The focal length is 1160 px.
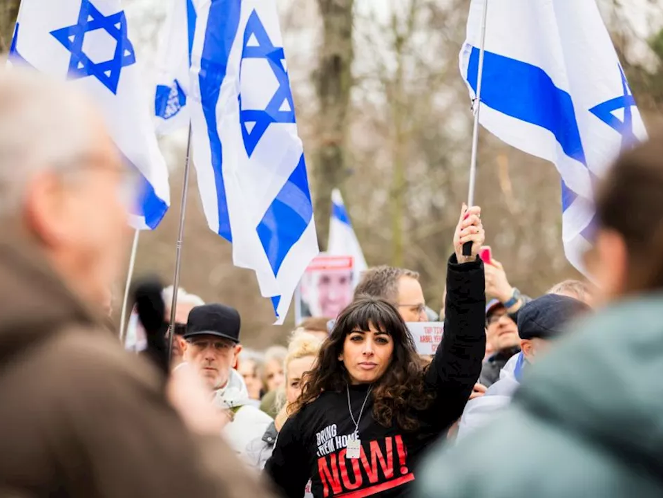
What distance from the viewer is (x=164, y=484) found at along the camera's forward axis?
1.63 m

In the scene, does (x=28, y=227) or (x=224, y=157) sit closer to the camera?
(x=28, y=227)

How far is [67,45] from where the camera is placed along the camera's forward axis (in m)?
6.25

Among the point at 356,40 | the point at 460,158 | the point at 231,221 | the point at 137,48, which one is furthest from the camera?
the point at 460,158

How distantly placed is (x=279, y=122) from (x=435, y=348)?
1.54 m

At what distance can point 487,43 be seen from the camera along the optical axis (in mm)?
5645

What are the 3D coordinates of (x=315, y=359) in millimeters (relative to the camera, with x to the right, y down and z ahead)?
(-72, 492, 5181)

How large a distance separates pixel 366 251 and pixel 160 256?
1070 cm

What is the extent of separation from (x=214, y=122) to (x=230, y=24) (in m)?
0.55

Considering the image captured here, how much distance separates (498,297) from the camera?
22.4 feet

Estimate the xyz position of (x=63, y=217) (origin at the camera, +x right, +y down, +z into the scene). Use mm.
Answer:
(-414, -49, 1798)

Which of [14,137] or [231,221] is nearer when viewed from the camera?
[14,137]

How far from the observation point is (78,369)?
1631mm

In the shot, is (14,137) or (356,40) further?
(356,40)

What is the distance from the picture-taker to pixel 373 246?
25.0m

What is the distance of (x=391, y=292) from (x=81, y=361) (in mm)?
4444

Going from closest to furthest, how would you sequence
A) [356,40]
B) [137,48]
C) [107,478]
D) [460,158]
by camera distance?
[107,478], [137,48], [356,40], [460,158]

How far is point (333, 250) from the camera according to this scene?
39.2 feet

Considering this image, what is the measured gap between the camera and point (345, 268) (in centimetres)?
1060

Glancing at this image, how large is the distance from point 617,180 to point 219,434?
0.79 m

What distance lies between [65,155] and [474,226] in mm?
2607

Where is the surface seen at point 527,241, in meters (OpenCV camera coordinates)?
(4.45, -0.16, 26.22)

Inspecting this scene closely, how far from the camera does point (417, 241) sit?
80.1 ft
